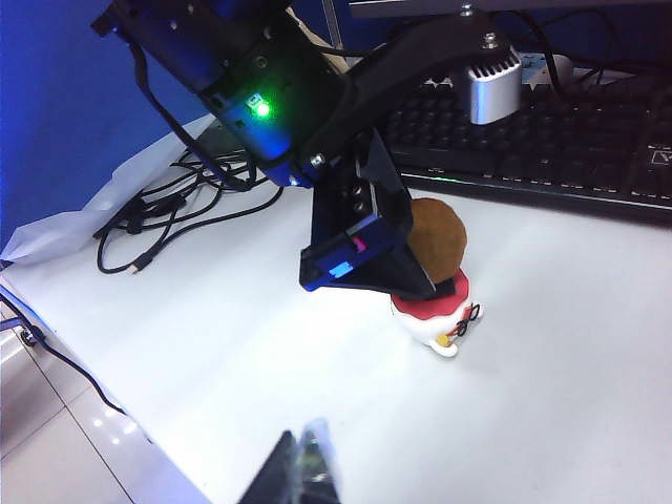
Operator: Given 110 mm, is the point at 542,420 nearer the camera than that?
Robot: Nope.
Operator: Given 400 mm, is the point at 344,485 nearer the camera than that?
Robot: Yep.
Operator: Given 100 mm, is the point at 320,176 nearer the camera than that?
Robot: Nope.
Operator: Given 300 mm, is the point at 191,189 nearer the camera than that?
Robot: Nope.
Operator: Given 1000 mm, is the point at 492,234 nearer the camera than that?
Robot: Yep.
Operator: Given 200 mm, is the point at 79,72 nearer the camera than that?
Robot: Nope.
